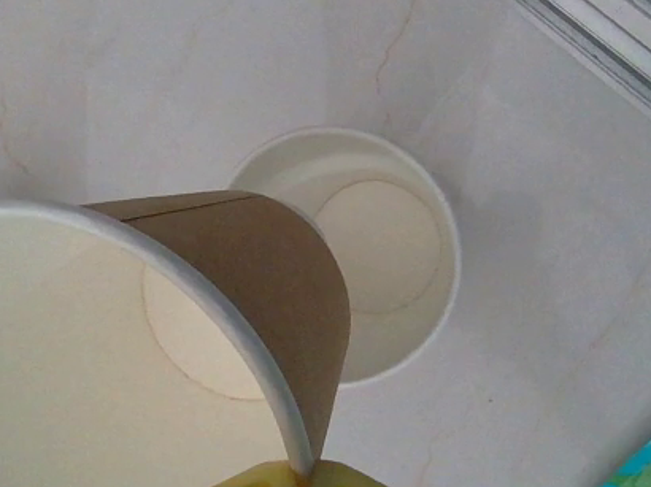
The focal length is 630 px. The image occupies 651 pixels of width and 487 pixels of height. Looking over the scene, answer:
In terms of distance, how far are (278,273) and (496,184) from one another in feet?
0.683

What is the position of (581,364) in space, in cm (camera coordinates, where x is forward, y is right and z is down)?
(29.6, 12.0, 5.7)

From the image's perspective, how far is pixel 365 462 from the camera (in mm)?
326

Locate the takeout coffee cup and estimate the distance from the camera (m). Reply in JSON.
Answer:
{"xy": [29, 416], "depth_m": 0.136}

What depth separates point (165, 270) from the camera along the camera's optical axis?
82 mm

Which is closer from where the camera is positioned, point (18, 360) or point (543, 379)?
point (18, 360)

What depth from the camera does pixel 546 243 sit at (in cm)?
29.9

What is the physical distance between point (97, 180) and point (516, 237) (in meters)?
0.237

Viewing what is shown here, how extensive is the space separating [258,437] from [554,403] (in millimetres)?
191

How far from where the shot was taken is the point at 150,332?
0.175 m

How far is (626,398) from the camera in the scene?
0.292 m

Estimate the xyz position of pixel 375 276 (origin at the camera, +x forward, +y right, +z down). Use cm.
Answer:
(27.2, 2.1, 1.5)

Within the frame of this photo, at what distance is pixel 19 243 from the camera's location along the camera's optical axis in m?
0.118

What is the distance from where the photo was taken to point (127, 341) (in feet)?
0.543

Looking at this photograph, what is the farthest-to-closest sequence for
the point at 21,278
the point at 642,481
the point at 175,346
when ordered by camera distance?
1. the point at 642,481
2. the point at 175,346
3. the point at 21,278

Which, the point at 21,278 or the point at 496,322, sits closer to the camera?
the point at 21,278

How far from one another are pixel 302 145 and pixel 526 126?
11.7 centimetres

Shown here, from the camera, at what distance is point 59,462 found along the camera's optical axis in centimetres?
13.7
